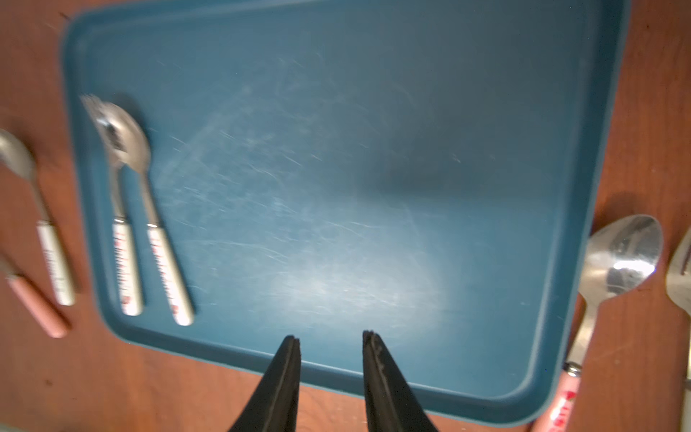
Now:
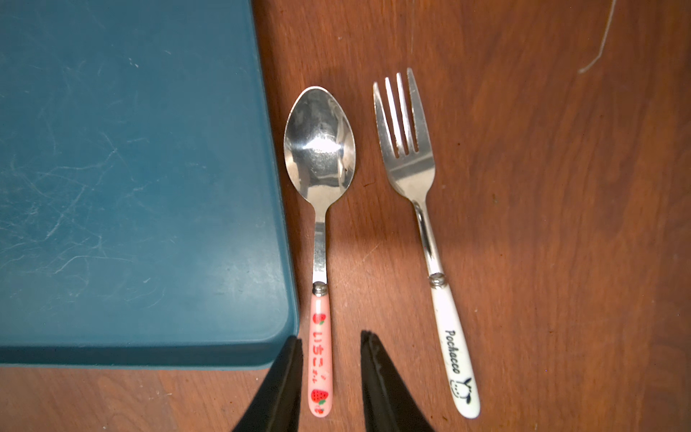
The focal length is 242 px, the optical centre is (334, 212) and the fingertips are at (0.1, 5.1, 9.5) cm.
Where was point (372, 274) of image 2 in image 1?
[620, 364]
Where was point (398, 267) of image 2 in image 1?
[651, 364]
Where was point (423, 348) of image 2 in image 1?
out of view
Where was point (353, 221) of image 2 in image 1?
[616, 317]
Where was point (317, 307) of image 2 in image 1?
[568, 385]
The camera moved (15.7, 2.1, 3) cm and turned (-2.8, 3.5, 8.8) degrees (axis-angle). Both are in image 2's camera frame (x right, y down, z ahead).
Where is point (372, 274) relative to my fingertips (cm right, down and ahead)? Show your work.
In image 1: (620, 364)
Lens distortion: small
Corrected for the turn = (620, 364) rotated by (2.8, -3.5, -8.8) degrees = (598, 299)
Parallax in x = 598 − 372 = 226 px
Pixels from centre = 598 − 334 = 264 px
Depth = (focal length × move right − pixels from centre × move ahead) ÷ parallax = (242 × 15.7 − 264 × 3) ÷ 226 = (3799.4 − 792) ÷ 226 = 3007.4 ÷ 226 = 13.3 cm
Right of the camera ≈ 2.1 cm
Down from the camera ≈ 3.1 cm
Offset = (right, down, depth) − fingertips = (2.1, 3.1, 13.3) − (0.1, 5.1, 9.5) = (2.0, -2.0, 3.8) cm
Between the fingers? no
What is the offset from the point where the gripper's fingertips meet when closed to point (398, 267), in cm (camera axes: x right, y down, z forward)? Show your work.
In image 1: (651, 364)
Lens distortion: small
Corrected for the turn = (651, 364) rotated by (2.8, -3.5, -8.8) degrees = (624, 294)
Parallax in x = 624 − 398 = 226 px
Pixels from centre = 624 − 334 = 290 px
Depth = (focal length × move right − pixels from centre × move ahead) ÷ parallax = (242 × 15.7 − 290 × 3) ÷ 226 = (3799.4 − 870) ÷ 226 = 2929.4 ÷ 226 = 13.0 cm
Right of the camera ≈ 3.4 cm
Down from the camera ≈ 2.7 cm
Offset = (right, down, depth) − fingertips = (3.4, 2.7, 13.0) − (0.1, 5.1, 9.5) = (3.3, -2.4, 3.5) cm
Between the fingers? no
